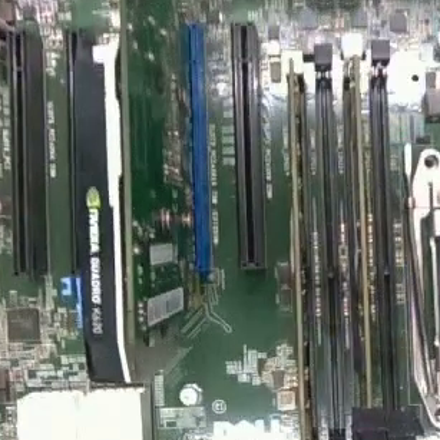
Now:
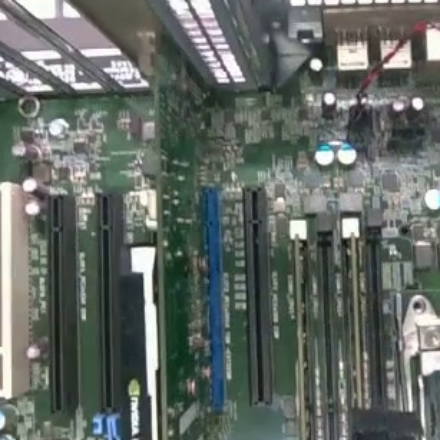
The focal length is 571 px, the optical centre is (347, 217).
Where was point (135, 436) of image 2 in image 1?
[96, 255]
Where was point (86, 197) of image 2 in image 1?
[55, 39]
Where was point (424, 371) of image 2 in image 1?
[437, 232]
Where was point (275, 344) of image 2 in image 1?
[268, 204]
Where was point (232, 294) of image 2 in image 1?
[220, 148]
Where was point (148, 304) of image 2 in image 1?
[110, 100]
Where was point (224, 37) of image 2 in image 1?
out of view
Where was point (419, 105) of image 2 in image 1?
out of view
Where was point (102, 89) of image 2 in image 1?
out of view
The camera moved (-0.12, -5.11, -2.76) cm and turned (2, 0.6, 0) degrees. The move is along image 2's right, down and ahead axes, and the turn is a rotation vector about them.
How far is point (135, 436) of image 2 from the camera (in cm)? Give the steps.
Same point in image 1: (96, 255)
Lens distortion: small
With the camera's turn undone = (96, 255) rotated by (-2, -0.6, 0) degrees = (88, 275)
Disparity in y = 275 − 436 = -161 px
Pixels from centre = 275 − 217 = 58 px
Depth = (focal length × move down − pixels from centre × move ahead) ÷ disparity = (571 × (-5.11) − 58 × (-2.76)) ÷ (-161) = (-2917.81 − (-160.08)) ÷ (-161) = -2757.73 ÷ (-161) = 17.1 cm
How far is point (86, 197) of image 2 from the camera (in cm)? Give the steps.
Same point in image 1: (55, 39)
Lens distortion: small
With the camera's turn undone = (55, 39) rotated by (-2, -0.6, 0) degrees = (50, 60)
Disparity in y = 60 − 197 = -137 px
Pixels from centre = 60 − 217 = -157 px
Depth = (focal length × move down − pixels from centre × move ahead) ÷ disparity = (571 × (-5.11) − (-157) × (-2.76)) ÷ (-137) = (-2917.81 − 433.32) ÷ (-137) = -3351.13 ÷ (-137) = 24.5 cm
